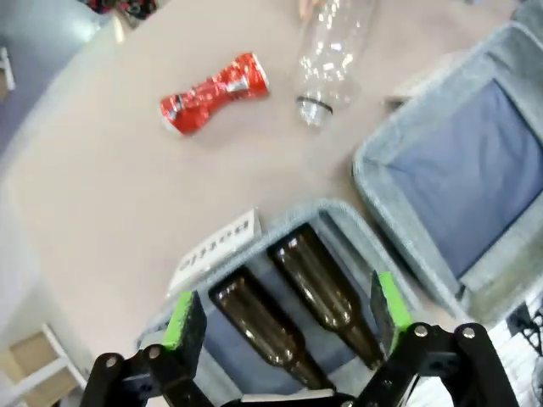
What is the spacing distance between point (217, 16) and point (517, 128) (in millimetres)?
434

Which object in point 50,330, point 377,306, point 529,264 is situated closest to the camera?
point 377,306

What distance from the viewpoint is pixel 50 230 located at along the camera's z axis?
396 millimetres

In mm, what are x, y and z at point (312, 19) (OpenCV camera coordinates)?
(53, -242, 343)

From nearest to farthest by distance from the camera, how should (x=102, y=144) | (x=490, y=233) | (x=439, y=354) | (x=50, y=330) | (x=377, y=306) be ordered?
1. (x=439, y=354)
2. (x=377, y=306)
3. (x=490, y=233)
4. (x=102, y=144)
5. (x=50, y=330)

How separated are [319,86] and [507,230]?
0.995 ft

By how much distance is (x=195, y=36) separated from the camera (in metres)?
0.361

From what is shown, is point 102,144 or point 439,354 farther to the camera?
point 102,144

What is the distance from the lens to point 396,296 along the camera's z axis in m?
0.128

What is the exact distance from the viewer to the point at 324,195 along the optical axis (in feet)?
1.151

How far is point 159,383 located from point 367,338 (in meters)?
0.277

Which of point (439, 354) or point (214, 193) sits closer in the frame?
point (439, 354)

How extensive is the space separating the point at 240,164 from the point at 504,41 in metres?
0.369

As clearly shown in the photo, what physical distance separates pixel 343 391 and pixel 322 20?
0.476 metres

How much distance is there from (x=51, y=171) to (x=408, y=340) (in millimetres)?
503

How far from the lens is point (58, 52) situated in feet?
4.543

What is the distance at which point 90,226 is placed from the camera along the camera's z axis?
38.6 cm

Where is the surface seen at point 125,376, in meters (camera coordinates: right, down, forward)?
(-0.054, 0.063, 0.093)

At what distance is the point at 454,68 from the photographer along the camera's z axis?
0.822 feet

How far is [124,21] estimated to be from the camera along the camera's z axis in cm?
125.1

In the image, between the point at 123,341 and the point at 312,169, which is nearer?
the point at 312,169

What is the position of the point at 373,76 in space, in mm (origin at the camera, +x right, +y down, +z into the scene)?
(125, -160, 339)

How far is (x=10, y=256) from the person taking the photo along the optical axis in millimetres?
1408
